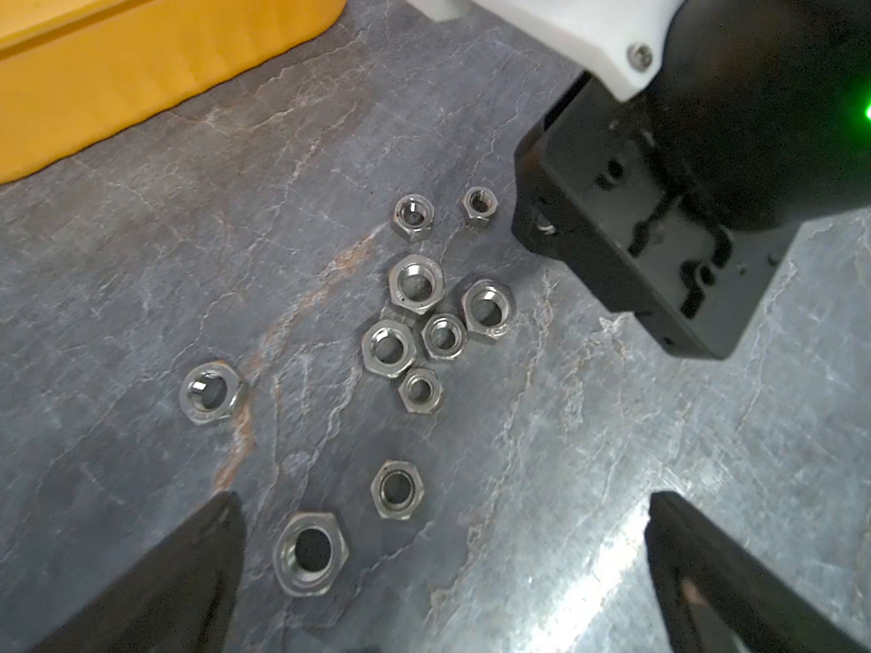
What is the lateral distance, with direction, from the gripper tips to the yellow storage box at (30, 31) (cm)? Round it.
14 left
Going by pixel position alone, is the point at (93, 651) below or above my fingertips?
below
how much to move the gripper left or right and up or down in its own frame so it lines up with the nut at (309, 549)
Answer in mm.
48 left and 64 down
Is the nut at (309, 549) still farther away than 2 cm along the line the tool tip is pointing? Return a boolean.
true
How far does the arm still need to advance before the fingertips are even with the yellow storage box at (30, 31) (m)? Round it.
0.10
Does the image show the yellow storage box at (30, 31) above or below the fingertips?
above
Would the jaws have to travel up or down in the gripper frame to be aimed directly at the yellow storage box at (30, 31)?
up
